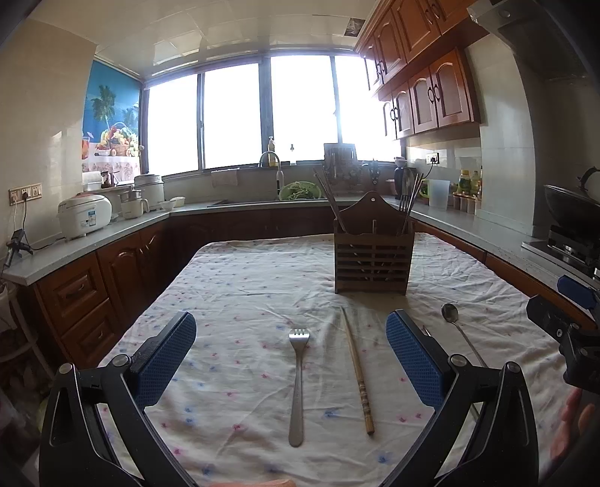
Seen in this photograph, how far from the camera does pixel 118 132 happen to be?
4.968 feet

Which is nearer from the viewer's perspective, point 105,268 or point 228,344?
point 228,344

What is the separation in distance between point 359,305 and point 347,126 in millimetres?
2027

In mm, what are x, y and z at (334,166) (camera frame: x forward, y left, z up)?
(1685, -350, 607)

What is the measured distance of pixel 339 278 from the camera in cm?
42.2

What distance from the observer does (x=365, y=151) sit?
6.480ft

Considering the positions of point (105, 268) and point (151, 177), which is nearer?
point (105, 268)

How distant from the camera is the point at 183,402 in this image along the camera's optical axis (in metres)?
0.192

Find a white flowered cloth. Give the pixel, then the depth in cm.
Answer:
(244, 285), 47.7 cm

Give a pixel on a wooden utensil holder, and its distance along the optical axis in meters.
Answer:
(370, 262), 0.401 meters

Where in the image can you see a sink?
[240,202]

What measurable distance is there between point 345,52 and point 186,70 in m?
1.625

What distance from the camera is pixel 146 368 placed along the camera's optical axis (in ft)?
0.203

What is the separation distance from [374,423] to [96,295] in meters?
1.091

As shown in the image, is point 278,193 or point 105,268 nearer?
point 105,268

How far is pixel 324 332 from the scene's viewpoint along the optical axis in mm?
314

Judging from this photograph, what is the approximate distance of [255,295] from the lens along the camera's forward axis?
1.414 feet

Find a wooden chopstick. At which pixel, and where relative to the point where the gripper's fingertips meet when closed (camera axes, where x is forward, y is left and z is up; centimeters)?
(358, 371), offset (10.4, -8.2, -11.3)

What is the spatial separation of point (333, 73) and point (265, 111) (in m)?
0.793

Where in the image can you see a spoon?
(459, 330)

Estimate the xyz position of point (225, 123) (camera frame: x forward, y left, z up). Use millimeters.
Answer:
(1957, 614, 1188)

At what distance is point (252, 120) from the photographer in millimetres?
1946

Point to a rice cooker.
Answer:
[84,215]
